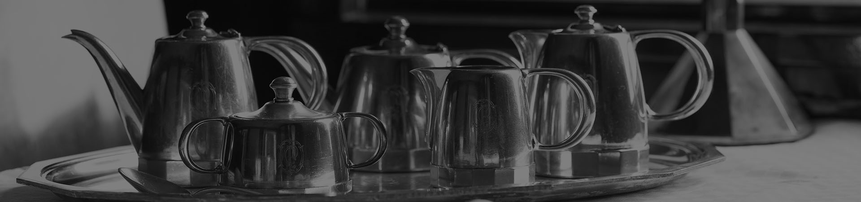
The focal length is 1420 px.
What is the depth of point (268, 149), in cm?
109.9
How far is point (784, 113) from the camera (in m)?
1.567
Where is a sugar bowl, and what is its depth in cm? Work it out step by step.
Position in the image: (284, 147)
Edges: (179, 146), (384, 147)
Span in pixels = sqrt((384 - 179)**2 + (147 - 146)**2) = 205 px
Physical span ~ 16.0 cm
Depth = focal length * physical span / span in pixels = 1420 * 16.0 / 205 = 110.8 cm
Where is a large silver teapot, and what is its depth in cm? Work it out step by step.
Position in the image: (194, 90)
Edges: (119, 111), (316, 54)
Span in pixels = sqrt((316 - 119)**2 + (111 - 54)**2) = 205 px
Physical span ~ 17.5 cm
Depth = focal length * physical span / span in pixels = 1420 * 17.5 / 205 = 121.2 cm
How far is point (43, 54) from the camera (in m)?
1.417
